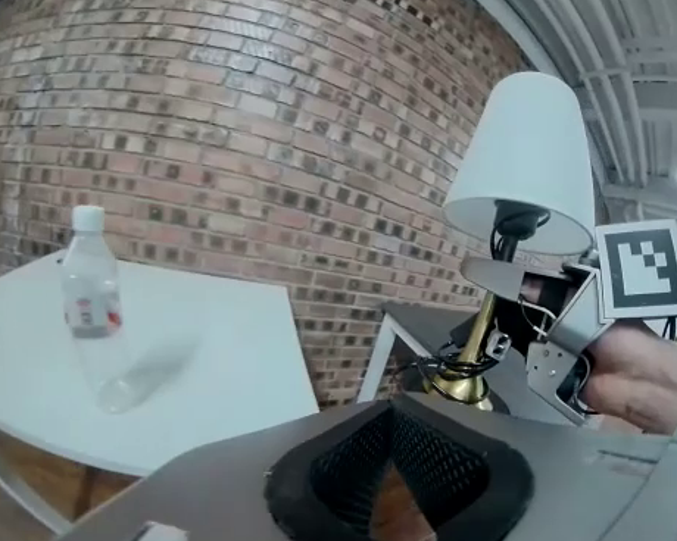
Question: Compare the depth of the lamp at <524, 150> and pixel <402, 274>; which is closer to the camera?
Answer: Closer: the lamp at <524, 150>

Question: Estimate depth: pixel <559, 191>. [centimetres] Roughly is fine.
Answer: Pixel <559, 191> sits about 11 cm away.

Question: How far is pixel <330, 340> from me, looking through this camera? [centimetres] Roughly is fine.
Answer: Its depth is about 87 cm.

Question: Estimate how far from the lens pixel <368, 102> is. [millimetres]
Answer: 645 mm, roughly.

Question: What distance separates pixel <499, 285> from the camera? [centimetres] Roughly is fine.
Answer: That's 15 cm.

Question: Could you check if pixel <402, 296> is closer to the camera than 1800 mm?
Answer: Yes

